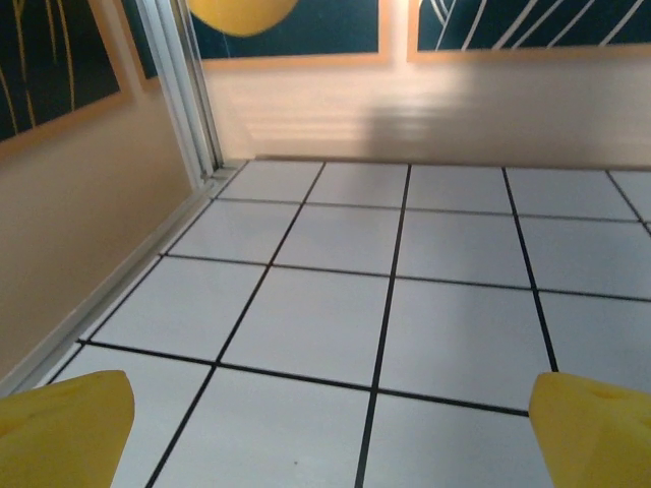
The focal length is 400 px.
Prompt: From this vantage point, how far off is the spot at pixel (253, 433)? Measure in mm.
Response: That's 211 millimetres.

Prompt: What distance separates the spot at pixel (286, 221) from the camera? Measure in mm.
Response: It's 382 millimetres away.

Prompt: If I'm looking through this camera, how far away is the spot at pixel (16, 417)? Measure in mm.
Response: I'd say 70 millimetres.

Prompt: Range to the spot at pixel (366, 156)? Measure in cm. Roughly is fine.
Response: 50 centimetres, roughly.

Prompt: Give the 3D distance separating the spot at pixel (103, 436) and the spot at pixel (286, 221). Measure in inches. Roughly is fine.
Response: Best guess: 12 inches.

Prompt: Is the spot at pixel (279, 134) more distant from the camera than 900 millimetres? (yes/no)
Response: No.

